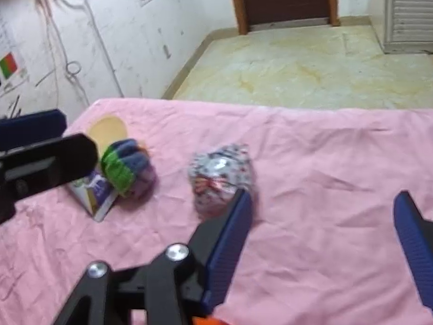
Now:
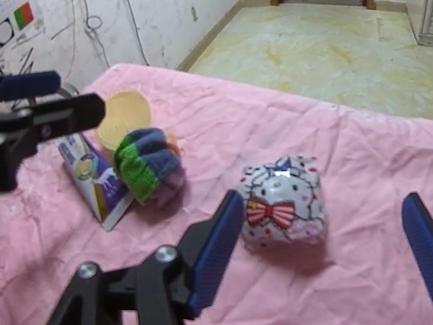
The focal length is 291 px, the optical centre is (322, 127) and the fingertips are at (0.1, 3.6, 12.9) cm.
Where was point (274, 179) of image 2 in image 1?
[217, 167]
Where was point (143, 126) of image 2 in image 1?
[121, 138]
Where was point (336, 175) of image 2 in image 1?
[266, 157]
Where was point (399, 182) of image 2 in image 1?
[317, 157]
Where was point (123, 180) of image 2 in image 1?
[109, 181]
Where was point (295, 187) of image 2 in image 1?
[233, 170]
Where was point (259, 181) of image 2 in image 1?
[206, 169]
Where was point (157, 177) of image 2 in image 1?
[133, 172]
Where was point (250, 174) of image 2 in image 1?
[199, 164]
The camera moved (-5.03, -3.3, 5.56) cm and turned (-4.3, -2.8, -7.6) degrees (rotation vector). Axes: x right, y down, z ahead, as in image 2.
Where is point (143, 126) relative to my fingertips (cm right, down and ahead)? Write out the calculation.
Match in image 1: (121, 138)
Lens distortion: significant, but it mostly cancels in the depth
Without the rotation = (121, 138) rotated by (4.3, 2.8, 7.6) degrees = (142, 91)
Parallax in y = 91 − 126 = -35 px
Pixels from centre = 91 − 127 = -36 px
Depth = (focal length × move down − pixels from centre × move ahead) ÷ parallax = (291 × (-3.3) − (-36) × 5.56) ÷ (-35) = (-960.3 − (-200.16)) ÷ (-35) = -760.14 ÷ (-35) = 21.7 cm
Right of the camera ≈ -15.4 cm
Down from the camera ≈ -0.1 cm
From the fingertips = (right, down, depth) − fingertips = (-15.4, -0.1, 21.7) − (0.1, 3.6, 12.9) = (-15.5, -3.7, 8.8) cm
Between the fingers? no
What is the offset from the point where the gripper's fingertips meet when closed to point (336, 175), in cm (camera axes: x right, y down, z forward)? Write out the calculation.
Match in image 1: (266, 157)
Lens distortion: small
Without the rotation = (266, 157) rotated by (4.3, 2.8, 7.6) degrees = (279, 128)
Parallax in x = 279 − 336 = -57 px
Pixels from centre = 279 − 322 = -43 px
Depth = (focal length × move right − pixels from centre × move ahead) ÷ parallax = (291 × (-5.03) − (-43) × 5.56) ÷ (-57) = (-1463.73 − (-239.08)) ÷ (-57) = -1224.65 ÷ (-57) = 21.5 cm
Right of the camera = (x − centre x) × depth ÷ focal length = (336 − 322) × 21.5 ÷ 291 = 1.0 cm
Down from the camera = (y − centre y) × depth ÷ focal length = (175 − 127) × 21.5 ÷ 291 = 3.5 cm
From the fingertips = (right, down, depth) − fingertips = (1.0, 3.5, 21.5) − (0.1, 3.6, 12.9) = (0.9, -0.1, 8.6) cm
Between the fingers? no
